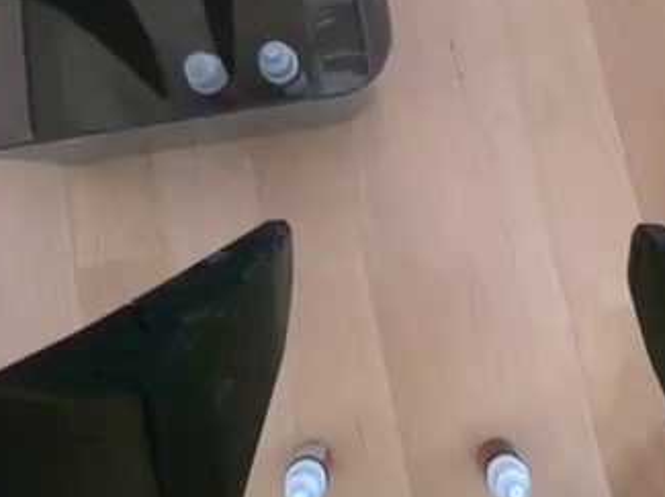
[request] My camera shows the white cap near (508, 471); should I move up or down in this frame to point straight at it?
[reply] down
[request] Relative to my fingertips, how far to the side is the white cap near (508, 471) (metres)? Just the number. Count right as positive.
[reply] +0.035
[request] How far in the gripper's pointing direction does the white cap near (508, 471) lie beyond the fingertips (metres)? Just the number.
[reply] 0.121
